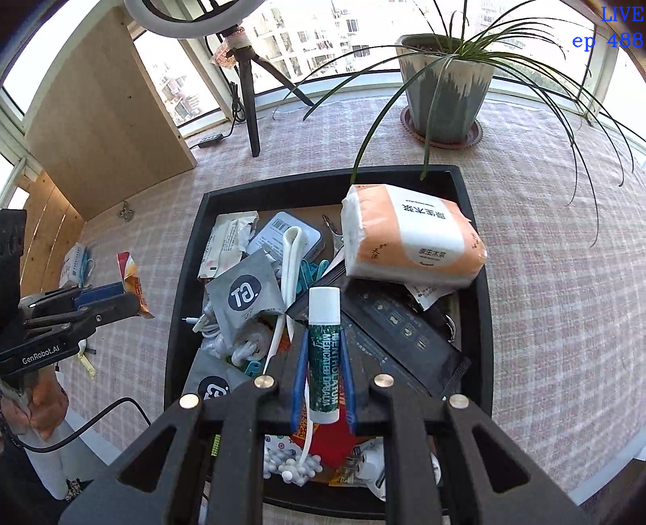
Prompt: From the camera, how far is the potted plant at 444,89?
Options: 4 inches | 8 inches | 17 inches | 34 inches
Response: 8 inches

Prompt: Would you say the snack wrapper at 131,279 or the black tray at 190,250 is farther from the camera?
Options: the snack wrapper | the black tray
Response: the black tray

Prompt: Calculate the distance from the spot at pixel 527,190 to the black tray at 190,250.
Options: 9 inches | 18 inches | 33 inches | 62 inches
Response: 18 inches

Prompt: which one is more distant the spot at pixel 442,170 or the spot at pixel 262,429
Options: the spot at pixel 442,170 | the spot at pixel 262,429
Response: the spot at pixel 442,170

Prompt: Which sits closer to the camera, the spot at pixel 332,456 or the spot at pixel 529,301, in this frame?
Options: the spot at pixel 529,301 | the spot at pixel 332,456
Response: the spot at pixel 332,456

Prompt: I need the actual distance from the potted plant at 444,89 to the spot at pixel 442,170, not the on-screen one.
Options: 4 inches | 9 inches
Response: 4 inches

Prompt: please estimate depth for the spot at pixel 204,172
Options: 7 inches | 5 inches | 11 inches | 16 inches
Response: 16 inches

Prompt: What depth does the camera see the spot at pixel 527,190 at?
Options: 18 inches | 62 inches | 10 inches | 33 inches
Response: 10 inches

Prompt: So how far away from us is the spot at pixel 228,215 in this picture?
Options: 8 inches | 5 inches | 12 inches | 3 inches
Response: 12 inches

